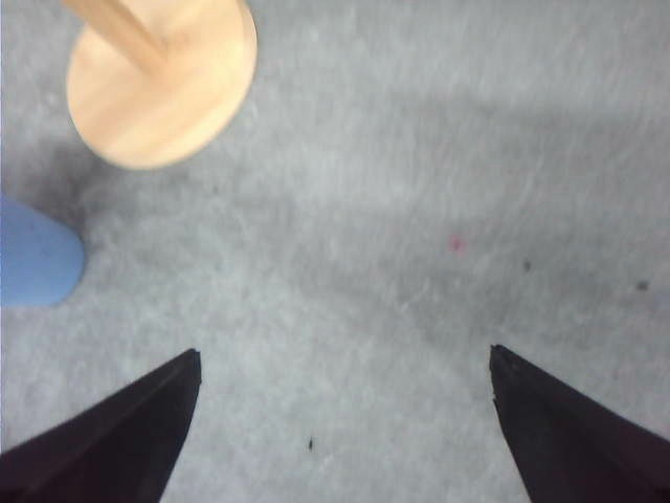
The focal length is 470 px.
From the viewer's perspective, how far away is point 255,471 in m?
0.262

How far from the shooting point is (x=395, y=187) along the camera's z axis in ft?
0.911

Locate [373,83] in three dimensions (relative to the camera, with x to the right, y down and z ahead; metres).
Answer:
(0.018, -0.104, 0.297)

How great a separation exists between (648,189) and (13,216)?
0.347m

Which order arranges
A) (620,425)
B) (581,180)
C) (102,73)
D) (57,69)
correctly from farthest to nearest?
(57,69) → (102,73) → (581,180) → (620,425)

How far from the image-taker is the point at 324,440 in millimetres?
256

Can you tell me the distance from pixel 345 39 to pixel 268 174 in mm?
102

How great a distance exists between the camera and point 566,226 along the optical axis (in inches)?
9.76

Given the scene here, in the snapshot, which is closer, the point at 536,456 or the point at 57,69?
the point at 536,456

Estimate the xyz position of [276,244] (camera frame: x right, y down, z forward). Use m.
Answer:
(-0.041, -0.003, 0.290)

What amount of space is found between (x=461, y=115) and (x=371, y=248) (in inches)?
3.70

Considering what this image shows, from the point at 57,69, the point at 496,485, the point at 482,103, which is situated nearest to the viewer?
the point at 496,485

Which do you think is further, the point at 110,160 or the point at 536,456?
the point at 110,160

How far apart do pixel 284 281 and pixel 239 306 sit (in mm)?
32

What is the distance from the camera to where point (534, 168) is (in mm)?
259

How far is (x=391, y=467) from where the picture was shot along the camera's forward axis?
24.4cm

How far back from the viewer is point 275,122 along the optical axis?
31.0cm

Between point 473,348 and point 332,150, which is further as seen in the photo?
point 332,150

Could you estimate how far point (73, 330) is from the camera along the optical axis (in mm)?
316

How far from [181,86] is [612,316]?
295mm

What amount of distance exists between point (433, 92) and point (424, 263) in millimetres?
104

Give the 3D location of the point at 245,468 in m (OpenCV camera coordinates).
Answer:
(-0.055, 0.121, 0.264)

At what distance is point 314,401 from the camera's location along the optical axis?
26.2 cm
